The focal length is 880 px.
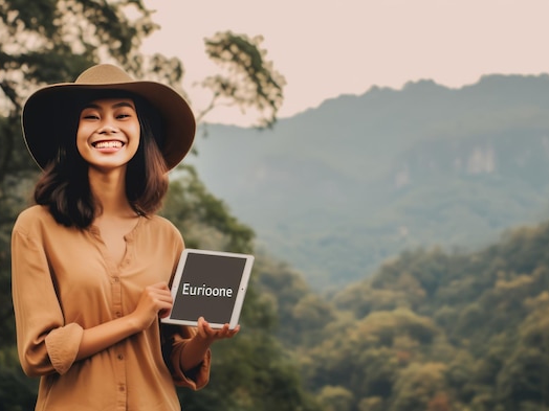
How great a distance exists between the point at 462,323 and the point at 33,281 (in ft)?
174

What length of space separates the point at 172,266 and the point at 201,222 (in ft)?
44.7

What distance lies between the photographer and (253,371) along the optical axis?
15.5 meters

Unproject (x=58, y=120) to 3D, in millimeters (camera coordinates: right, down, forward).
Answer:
(-501, -196, 2027)

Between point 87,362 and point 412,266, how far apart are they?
65826 millimetres

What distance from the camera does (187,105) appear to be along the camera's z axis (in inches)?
81.8

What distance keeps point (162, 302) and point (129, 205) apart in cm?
31

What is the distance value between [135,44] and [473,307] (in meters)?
42.3

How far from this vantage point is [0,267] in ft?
40.5

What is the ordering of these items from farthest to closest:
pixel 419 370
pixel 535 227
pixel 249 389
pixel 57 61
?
pixel 535 227 > pixel 419 370 > pixel 249 389 > pixel 57 61

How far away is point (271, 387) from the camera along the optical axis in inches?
643

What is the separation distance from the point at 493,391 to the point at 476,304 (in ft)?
49.6

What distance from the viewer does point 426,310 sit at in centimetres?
6166

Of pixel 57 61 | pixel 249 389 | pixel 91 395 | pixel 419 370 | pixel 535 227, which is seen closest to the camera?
pixel 91 395

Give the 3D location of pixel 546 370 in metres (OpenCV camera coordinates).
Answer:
(11.18, 6.81, 36.29)

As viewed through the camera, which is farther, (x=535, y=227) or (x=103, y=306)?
(x=535, y=227)

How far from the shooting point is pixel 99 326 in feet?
5.91

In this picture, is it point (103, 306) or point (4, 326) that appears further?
point (4, 326)

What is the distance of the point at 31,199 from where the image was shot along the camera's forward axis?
198 centimetres

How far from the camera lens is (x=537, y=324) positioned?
1569 inches

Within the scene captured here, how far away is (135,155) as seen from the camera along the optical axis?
2063 mm

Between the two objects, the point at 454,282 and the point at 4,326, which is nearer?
the point at 4,326

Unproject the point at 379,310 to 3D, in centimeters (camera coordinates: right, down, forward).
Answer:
(748, 744, 6250)
